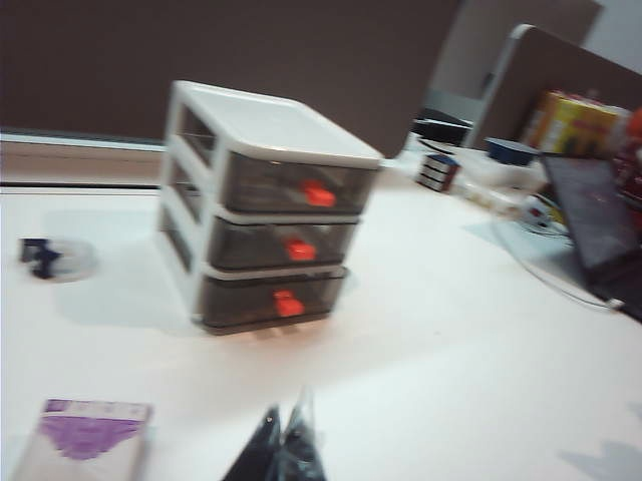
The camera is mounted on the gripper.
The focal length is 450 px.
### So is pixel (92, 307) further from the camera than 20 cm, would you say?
Yes

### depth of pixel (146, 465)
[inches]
About 9.9 in

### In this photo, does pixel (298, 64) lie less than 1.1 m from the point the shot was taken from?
Yes

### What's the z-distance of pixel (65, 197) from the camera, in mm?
About 483 mm

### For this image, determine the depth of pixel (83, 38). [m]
About 0.536 m

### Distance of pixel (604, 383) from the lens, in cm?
About 46.0 cm

